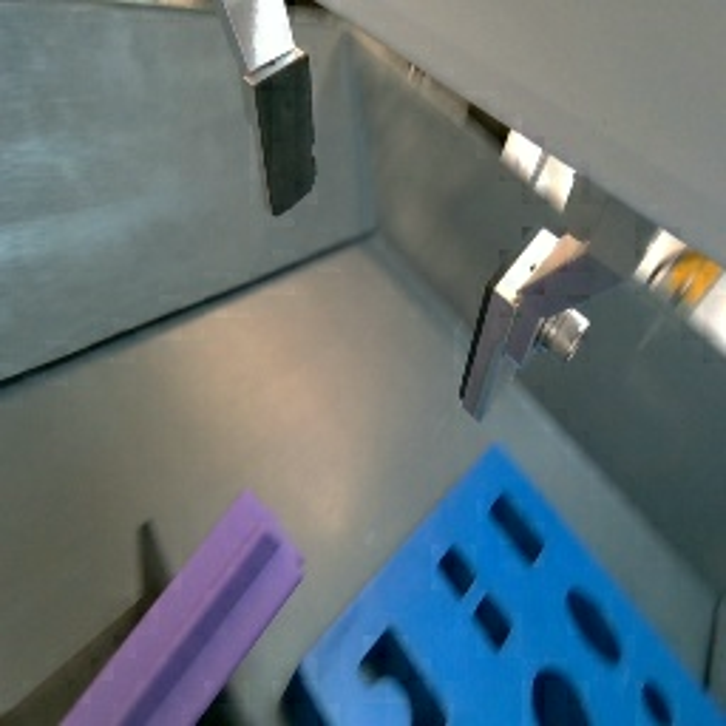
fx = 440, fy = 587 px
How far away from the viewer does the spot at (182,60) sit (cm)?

42.2 cm

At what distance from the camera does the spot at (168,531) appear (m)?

0.307 m

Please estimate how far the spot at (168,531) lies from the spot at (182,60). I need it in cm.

32.9 cm

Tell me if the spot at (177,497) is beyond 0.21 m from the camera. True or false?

true

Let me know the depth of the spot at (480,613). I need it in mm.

312 mm

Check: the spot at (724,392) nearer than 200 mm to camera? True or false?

false

